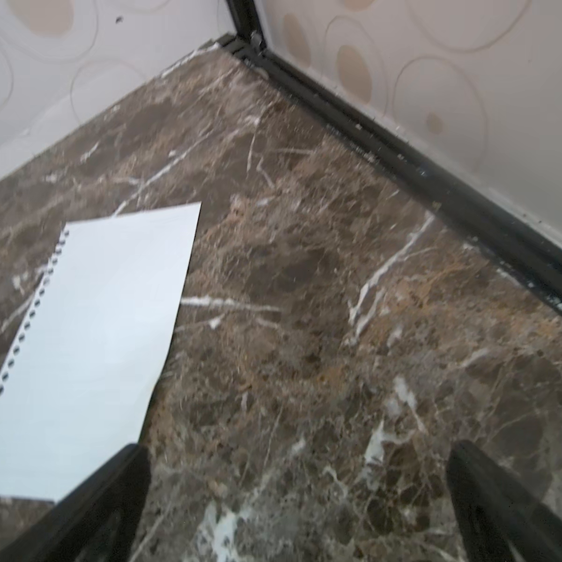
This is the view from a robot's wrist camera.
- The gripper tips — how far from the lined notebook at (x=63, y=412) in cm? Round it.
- 20 cm
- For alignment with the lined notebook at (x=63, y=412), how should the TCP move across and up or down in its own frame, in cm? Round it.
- left 16 cm and down 8 cm
